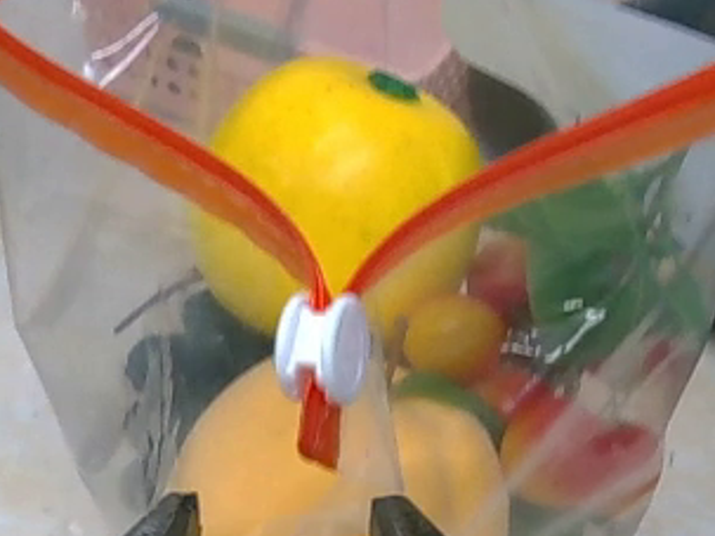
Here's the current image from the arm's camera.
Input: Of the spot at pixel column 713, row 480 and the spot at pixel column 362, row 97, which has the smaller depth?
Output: the spot at pixel column 362, row 97
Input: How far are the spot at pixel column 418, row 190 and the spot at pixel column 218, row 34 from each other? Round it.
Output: approx. 3 in
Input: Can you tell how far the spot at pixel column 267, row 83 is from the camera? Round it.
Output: approx. 10 in
